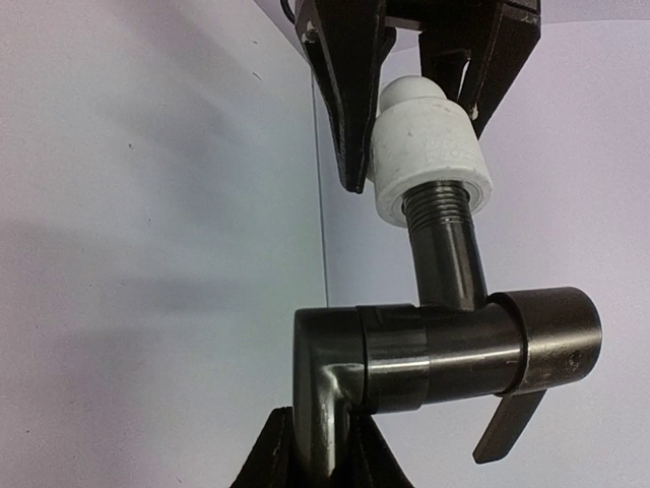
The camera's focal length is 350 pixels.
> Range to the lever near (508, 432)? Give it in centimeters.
In this image, the depth of the lever near (508, 432) is roughly 10.2cm.
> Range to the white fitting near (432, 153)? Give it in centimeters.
In this image, the depth of the white fitting near (432, 153) is roughly 9.4cm.
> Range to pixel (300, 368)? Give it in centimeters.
In this image, the depth of pixel (300, 368) is roughly 7.8cm.
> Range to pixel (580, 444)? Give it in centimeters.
In this image, the depth of pixel (580, 444) is roughly 37.9cm.
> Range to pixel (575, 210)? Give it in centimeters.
In this image, the depth of pixel (575, 210) is roughly 44.8cm.
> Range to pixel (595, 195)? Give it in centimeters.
In this image, the depth of pixel (595, 195) is roughly 43.4cm.
